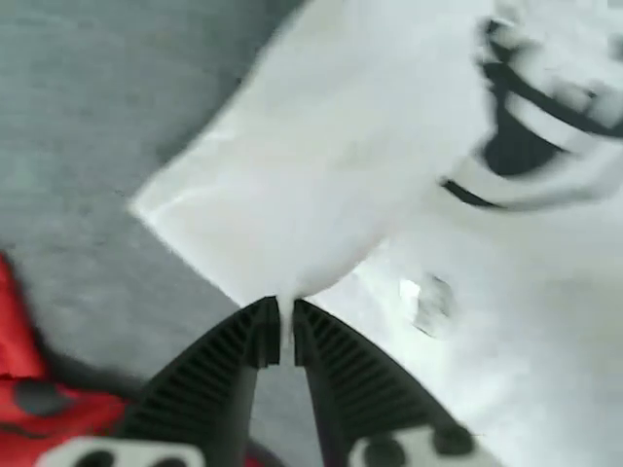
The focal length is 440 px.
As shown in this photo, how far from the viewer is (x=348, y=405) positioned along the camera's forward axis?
88 mm

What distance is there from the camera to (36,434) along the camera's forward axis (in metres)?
0.231

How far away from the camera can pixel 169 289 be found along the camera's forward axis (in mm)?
235

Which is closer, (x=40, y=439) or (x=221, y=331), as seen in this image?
(x=221, y=331)

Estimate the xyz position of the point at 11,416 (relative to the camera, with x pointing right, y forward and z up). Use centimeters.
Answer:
(-16.4, 23.9, -10.0)

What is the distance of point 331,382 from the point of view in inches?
3.75

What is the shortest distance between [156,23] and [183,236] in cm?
10.1

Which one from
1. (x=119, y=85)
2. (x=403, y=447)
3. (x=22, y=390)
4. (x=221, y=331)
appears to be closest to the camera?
(x=403, y=447)

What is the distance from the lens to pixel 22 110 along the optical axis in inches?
9.05

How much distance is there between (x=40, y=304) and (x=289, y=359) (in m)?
0.147

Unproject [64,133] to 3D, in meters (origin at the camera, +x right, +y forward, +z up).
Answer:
(-0.127, 0.228, 0.052)

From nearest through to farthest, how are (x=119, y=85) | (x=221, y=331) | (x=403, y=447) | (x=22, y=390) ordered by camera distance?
1. (x=403, y=447)
2. (x=221, y=331)
3. (x=119, y=85)
4. (x=22, y=390)

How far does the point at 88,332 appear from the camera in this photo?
0.249m

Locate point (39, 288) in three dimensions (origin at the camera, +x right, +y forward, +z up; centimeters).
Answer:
(-15.3, 24.9, -3.1)

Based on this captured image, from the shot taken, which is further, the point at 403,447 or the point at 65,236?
the point at 65,236

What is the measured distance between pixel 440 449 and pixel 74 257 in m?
0.227

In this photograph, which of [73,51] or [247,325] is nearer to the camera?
[247,325]

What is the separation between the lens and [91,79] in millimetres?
219

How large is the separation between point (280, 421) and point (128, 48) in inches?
8.13

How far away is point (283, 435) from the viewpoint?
0.241 m

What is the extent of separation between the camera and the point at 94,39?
0.215m

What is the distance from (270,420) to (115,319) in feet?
0.335

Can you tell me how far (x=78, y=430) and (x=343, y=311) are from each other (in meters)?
0.150
